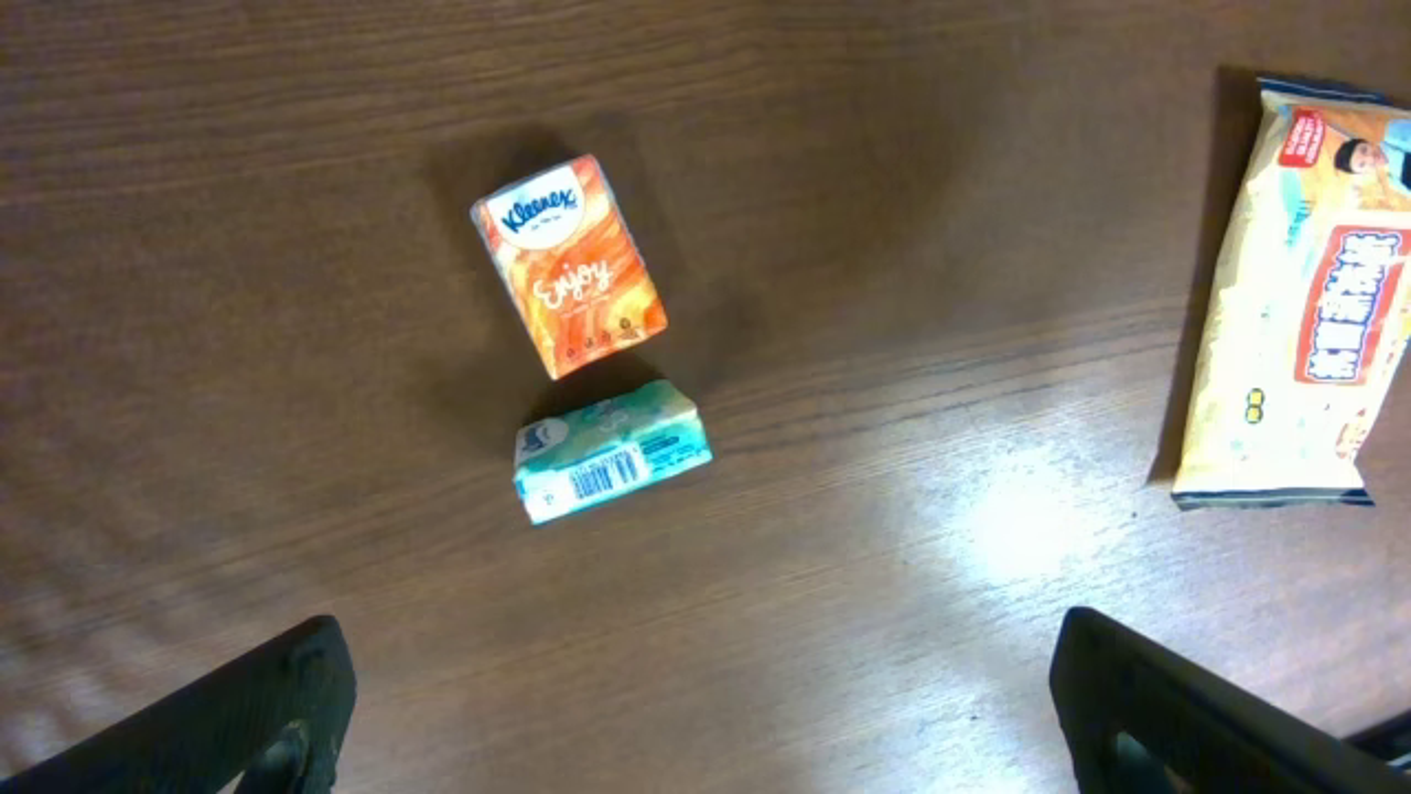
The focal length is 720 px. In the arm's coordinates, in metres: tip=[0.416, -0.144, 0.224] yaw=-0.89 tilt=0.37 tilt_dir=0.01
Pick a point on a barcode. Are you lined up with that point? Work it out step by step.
Barcode: at (605, 475)
Going straight down, the gripper lands at: (581, 387)
Offset right in the picture ≈ 0.005 m
Offset up in the picture ≈ -0.026 m
Picture right, in the arm's axes = (cos(yaw), sin(yaw)) = (cos(-0.89), sin(-0.89)) = (0.629, -0.777)
Picture up, in the arm's axes = (-sin(yaw), cos(yaw)) = (0.777, 0.629)
Move = offset right · picture right + offset up · picture up = 0.005 · (0.629, -0.777) + (-0.026) · (0.777, 0.629) = (-0.017, -0.020) m
Target = tip + move = (0.416, -0.144) + (-0.017, -0.020) = (0.399, -0.164) m
Distance to move = √((-0.017)² + (-0.020)²) = 0.026 m
Lined up (within 0.02 m)? 0.026 ≥ 0.02, so no
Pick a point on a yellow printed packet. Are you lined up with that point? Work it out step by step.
Yellow printed packet: at (1310, 307)
Going straight down, the gripper lands at: (581, 387)
Offset right in the picture ≈ 0.384 m
Offset up in the picture ≈ 0.037 m
Picture right, in the arm's axes = (cos(yaw), sin(yaw)) = (cos(-0.89), sin(-0.89)) = (0.629, -0.777)
Picture up, in the arm's axes = (-sin(yaw), cos(yaw)) = (0.777, 0.629)
Move = offset right · picture right + offset up · picture up = 0.384 · (0.629, -0.777) + 0.037 · (0.777, 0.629) = (0.270, -0.275) m
Target = tip + move = (0.416, -0.144) + (0.270, -0.275) = (0.686, -0.419) m
Distance to move = √(0.270² + (-0.275)²) = 0.385 m
Lined up (within 0.02 m)? 0.385 ≥ 0.02, so no
